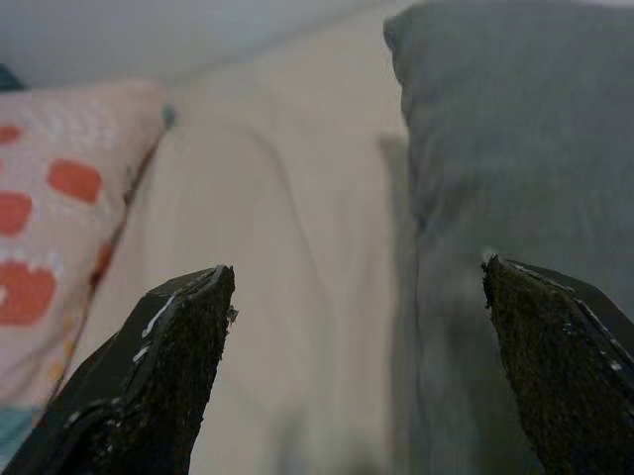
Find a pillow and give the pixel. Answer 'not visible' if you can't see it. (515, 148)
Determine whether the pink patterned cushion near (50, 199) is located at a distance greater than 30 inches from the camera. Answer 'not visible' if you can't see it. No
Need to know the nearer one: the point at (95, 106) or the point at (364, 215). The point at (364, 215)
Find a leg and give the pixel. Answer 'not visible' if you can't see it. not visible
